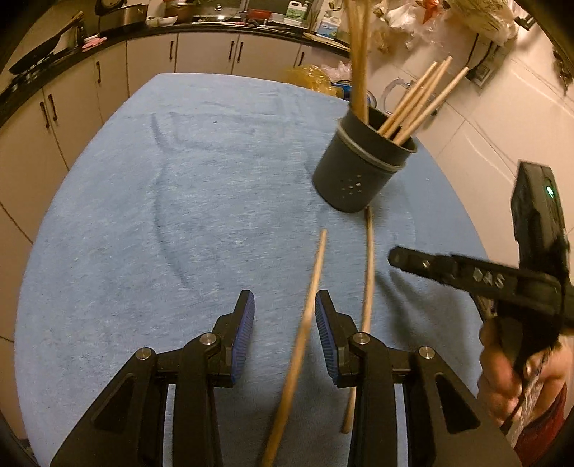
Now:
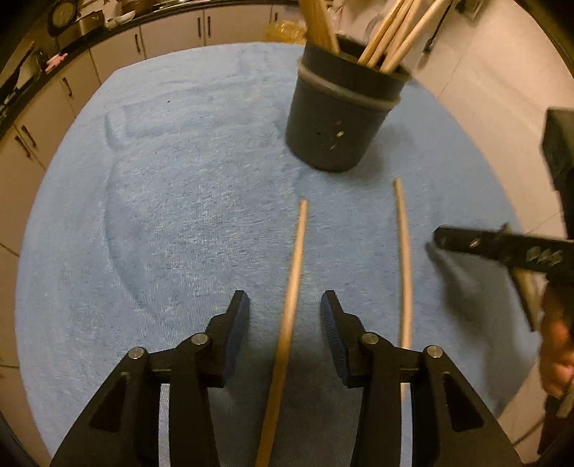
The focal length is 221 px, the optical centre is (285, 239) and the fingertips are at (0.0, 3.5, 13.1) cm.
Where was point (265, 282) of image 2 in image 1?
[292, 284]
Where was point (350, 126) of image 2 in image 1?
[365, 180]
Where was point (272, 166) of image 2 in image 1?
[302, 199]
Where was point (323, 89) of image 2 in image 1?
[352, 148]
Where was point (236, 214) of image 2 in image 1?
[274, 230]
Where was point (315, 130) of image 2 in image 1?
[339, 177]
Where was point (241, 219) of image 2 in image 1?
[278, 234]
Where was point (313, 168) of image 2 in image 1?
[331, 207]
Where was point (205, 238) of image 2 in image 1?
[249, 243]
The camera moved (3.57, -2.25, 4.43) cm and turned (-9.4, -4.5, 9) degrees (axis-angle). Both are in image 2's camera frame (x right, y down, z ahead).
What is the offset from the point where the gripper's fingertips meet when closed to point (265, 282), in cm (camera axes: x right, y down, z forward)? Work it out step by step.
Same point in image 1: (292, 284)
Lens distortion: small
Corrected for the turn = (292, 284) rotated by (9.4, 4.5, -9) degrees = (313, 244)
Shift in x = 313 - 265 = 48 px
Pixels from centre = 313 - 285 = 28 px
Depth = (focal length * move right - pixels from centre * move ahead) / shift = (221 * 3.57 - 28 * 4.43) / 48 = (788.97 - 124.04) / 48 = 664.93 / 48 = 13.9 cm
Right of the camera = (x - centre x) * depth / focal length = (265 - 285) * 13.9 / 221 = -1.3 cm
Down from the camera = (y - centre y) * depth / focal length = (282 - 239) * 13.9 / 221 = 2.7 cm
From the fingertips = (right, down, depth) - fingertips = (-1.3, 2.7, 13.9) - (0.0, 3.5, 13.1) = (-1.3, -0.8, 0.8) cm
Between the fingers? maybe
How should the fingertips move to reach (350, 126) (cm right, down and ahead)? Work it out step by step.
Same point in image 1: (365, 180)
Lens distortion: large, but it mostly cancels out here
Corrected for the turn = (365, 180) rotated by (9.4, 4.5, -9) degrees = (377, 122)
Shift in x = 377 - 350 = 27 px
Pixels from centre = 377 - 285 = 92 px
Depth = (focal length * move right - pixels from centre * move ahead) / shift = (221 * 3.57 - 92 * 4.43) / 27 = (788.97 - 407.56) / 27 = 381.41 / 27 = 14.1 cm
Right of the camera ≈ 4.7 cm
Down from the camera ≈ -8.2 cm
From the fingertips = (right, down, depth) - fingertips = (4.7, -8.2, 14.1) - (0.0, 3.5, 13.1) = (4.7, -11.7, 1.0) cm
Between the fingers? no
